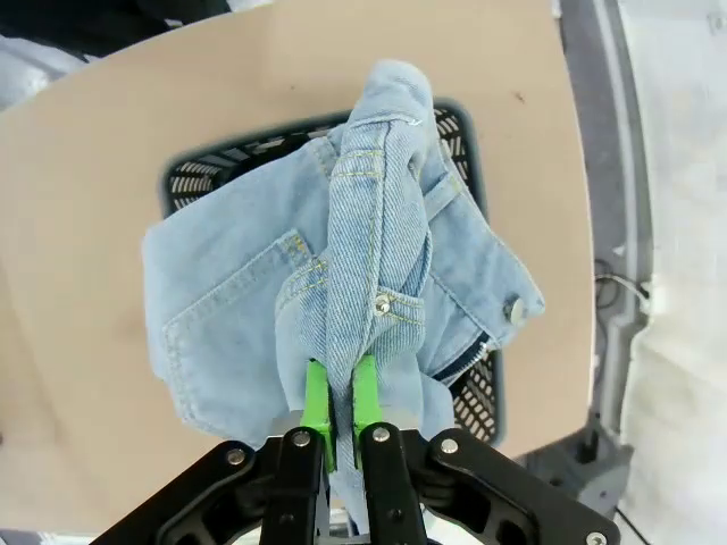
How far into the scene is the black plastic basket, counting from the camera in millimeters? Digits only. 375
